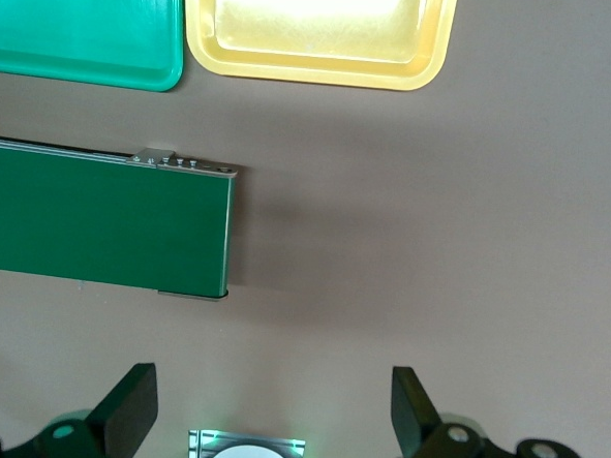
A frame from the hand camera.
the spot at column 477, row 30 depth estimate: 42.3 cm.
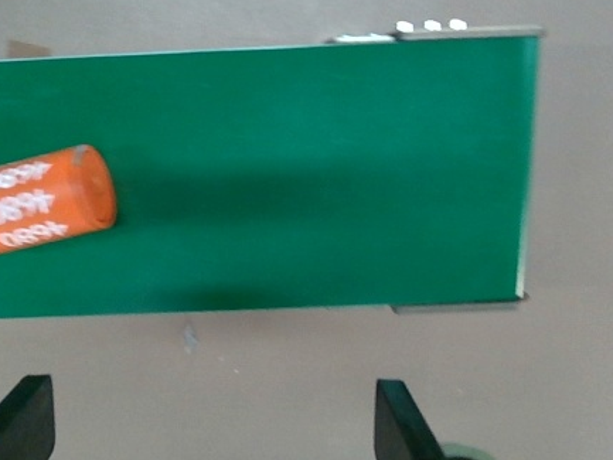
the spot at column 50, row 280 depth estimate: 30.9 cm.
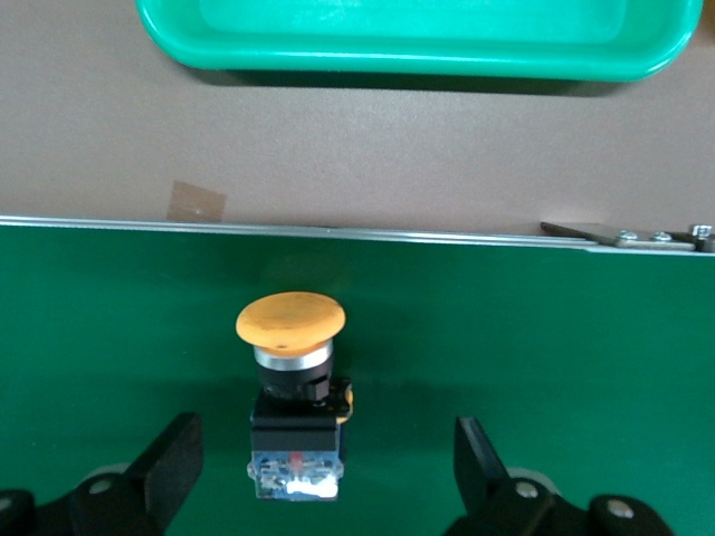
the spot at column 616, row 218 depth estimate: 23.9 cm.
